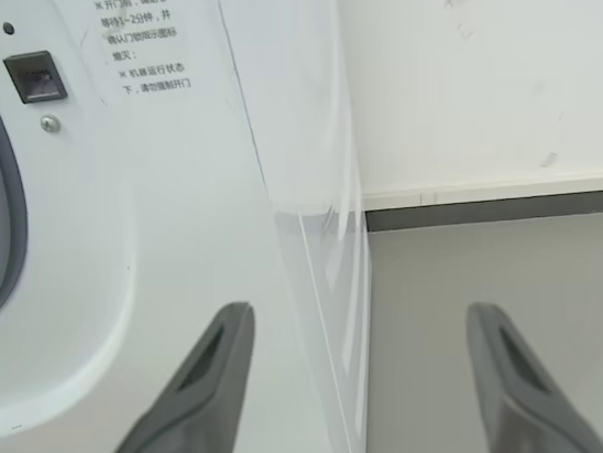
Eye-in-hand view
I want to know how far the spot at pixel column 239, row 219 is from the camera. Report lengths in inches. No need to be exact.
11 in
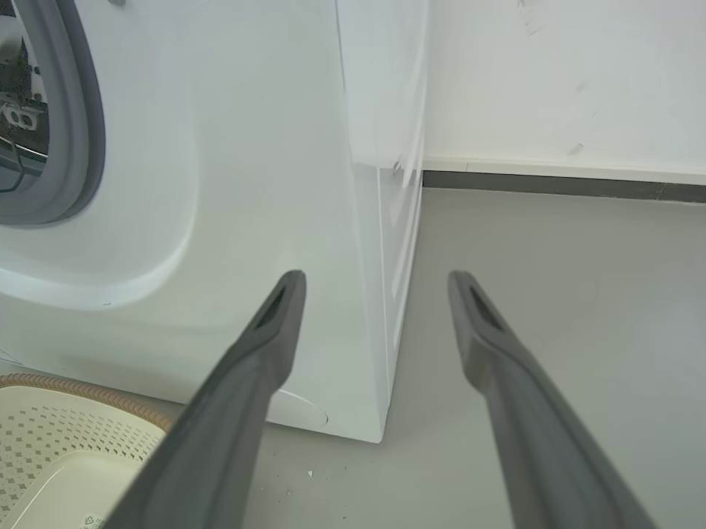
I want to know how far the spot at pixel column 80, row 113 is from the camera. Report lengths in inches. No need to be exact.
8 in
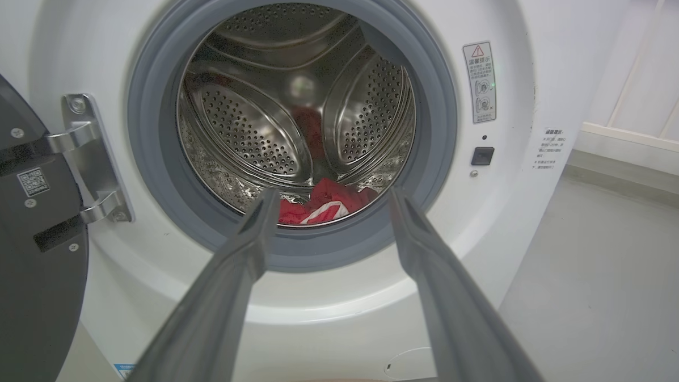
I want to know how far the spot at pixel column 399, row 51 is from the camera. Report lengths in inches. No need to be exact.
11 in
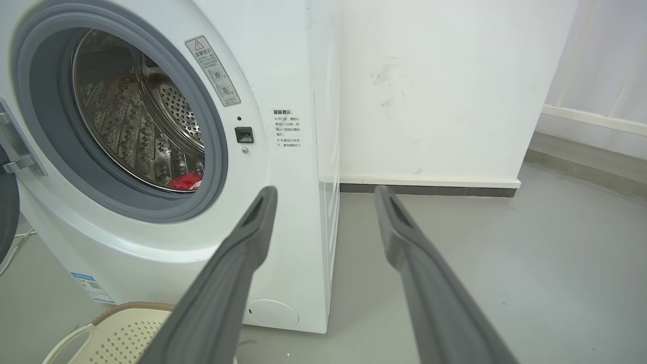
I want to know how far the clothes at column 187, row 181 is from the camera. Report lengths in inches. No need to be exact.
22 in
